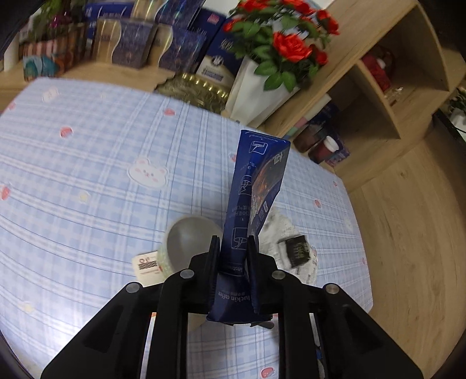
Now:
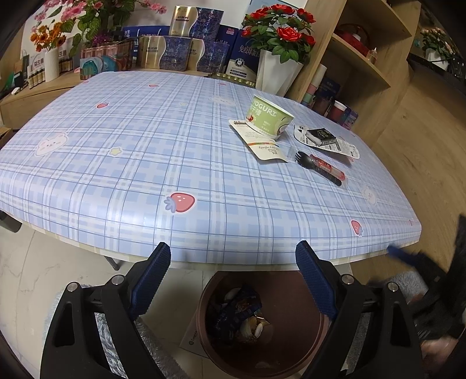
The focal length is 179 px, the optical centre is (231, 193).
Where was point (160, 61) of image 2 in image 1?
[113, 53]
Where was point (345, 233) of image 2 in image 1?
out of view
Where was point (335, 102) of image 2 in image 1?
[327, 139]
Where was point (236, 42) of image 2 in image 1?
[218, 34]
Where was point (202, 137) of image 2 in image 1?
[99, 294]
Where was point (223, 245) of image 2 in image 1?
out of view
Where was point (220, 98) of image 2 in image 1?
[145, 166]
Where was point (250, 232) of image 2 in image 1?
out of view
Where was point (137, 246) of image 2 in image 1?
out of view
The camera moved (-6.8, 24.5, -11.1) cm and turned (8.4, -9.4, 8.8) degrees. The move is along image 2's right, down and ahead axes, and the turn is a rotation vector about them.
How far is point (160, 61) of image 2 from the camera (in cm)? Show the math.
In image 1: (113, 53)
Lens distortion: too large to triangulate
Estimated depth ≈ 58.1 cm
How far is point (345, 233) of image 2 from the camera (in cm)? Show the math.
In image 1: out of view, so can't triangulate
Estimated depth ≈ 21.3 cm
